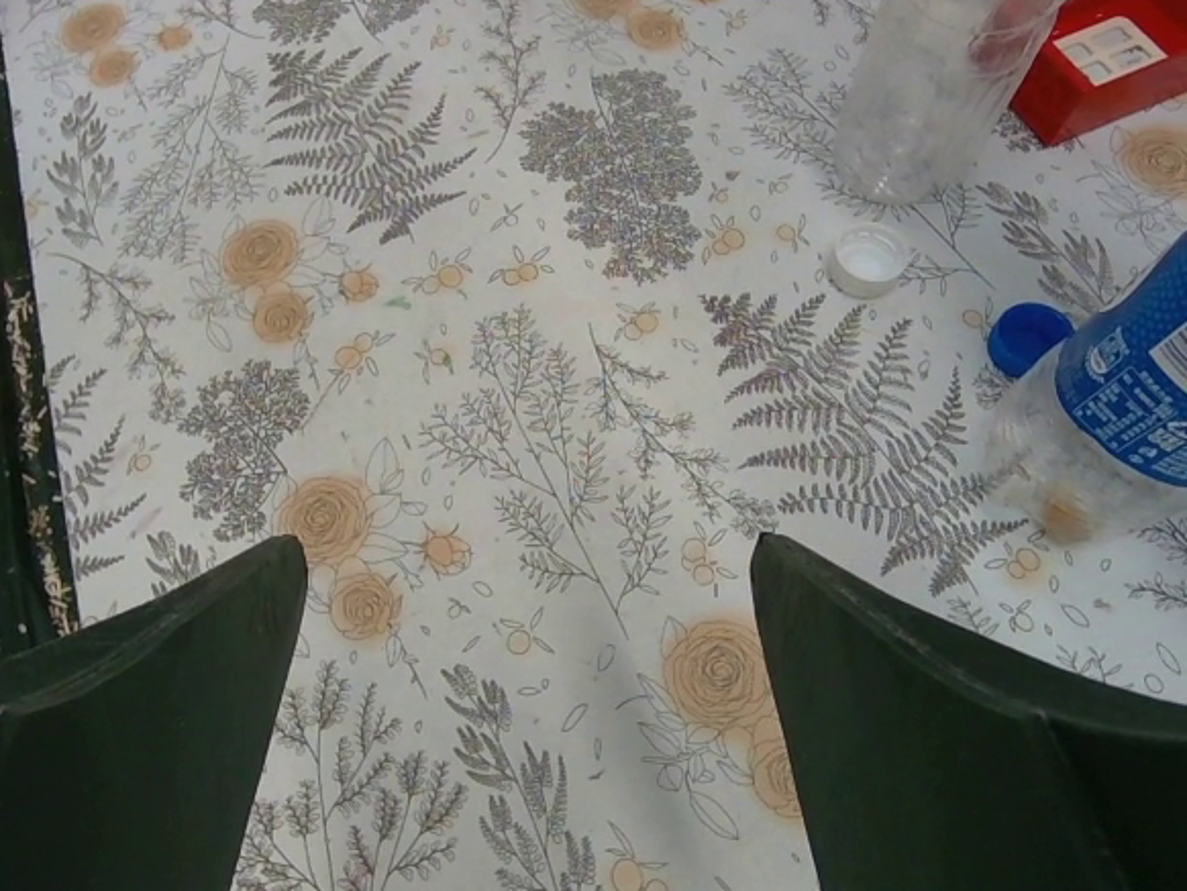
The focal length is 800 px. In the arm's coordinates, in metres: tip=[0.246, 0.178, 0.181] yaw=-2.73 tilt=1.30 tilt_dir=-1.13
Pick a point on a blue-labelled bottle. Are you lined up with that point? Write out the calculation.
Blue-labelled bottle: pixel (1090, 431)
Going straight down, the gripper lands at: (569, 687)
Gap right in the image ≈ 0.166 m
Gap up in the image ≈ 0.066 m
Image right, in the arm's axes = (cos(yaw), sin(yaw)) = (cos(-2.73), sin(-2.73)) = (-0.916, -0.400)
Image up, in the arm's axes = (-sin(yaw), cos(yaw)) = (0.400, -0.916)
Move = gap right × image right + gap up × image up = 0.166 × (-0.916, -0.400) + 0.066 × (0.400, -0.916) = (-0.126, -0.127) m
Goal = tip + move = (0.246, 0.178) + (-0.126, -0.127) = (0.120, 0.051) m
Length of the move = √((-0.126)² + (-0.127)²) = 0.179 m
Lined up (within 0.02 m)? 0.179 ≥ 0.02, so no
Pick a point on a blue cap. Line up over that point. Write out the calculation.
Blue cap: pixel (1030, 329)
Going straight down, the gripper lands at: (569, 687)
Gap right in the image ≈ 0.192 m
Gap up in the image ≈ 0.139 m
Image right, in the arm's axes = (cos(yaw), sin(yaw)) = (cos(-2.73), sin(-2.73)) = (-0.916, -0.400)
Image up, in the arm's axes = (-sin(yaw), cos(yaw)) = (0.400, -0.916)
Move = gap right × image right + gap up × image up = 0.192 × (-0.916, -0.400) + 0.139 × (0.400, -0.916) = (-0.120, -0.204) m
Goal = tip + move = (0.246, 0.178) + (-0.120, -0.204) = (0.126, -0.026) m
Length of the move = √((-0.120)² + (-0.204)²) = 0.237 m
Lined up before moving (within 0.02 m)? 0.237 ≥ 0.02, so no
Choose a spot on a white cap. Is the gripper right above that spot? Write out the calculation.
White cap: pixel (871, 257)
Going straight down, the gripper lands at: (569, 687)
Gap right in the image ≈ 0.136 m
Gap up in the image ≈ 0.181 m
Image right, in the arm's axes = (cos(yaw), sin(yaw)) = (cos(-2.73), sin(-2.73)) = (-0.916, -0.400)
Image up, in the arm's axes = (-sin(yaw), cos(yaw)) = (0.400, -0.916)
Move = gap right × image right + gap up × image up = 0.136 × (-0.916, -0.400) + 0.181 × (0.400, -0.916) = (-0.052, -0.220) m
Goal = tip + move = (0.246, 0.178) + (-0.052, -0.220) = (0.194, -0.042) m
Length of the move = √((-0.052)² + (-0.220)²) = 0.226 m
Lined up (within 0.02 m)? 0.226 ≥ 0.02, so no
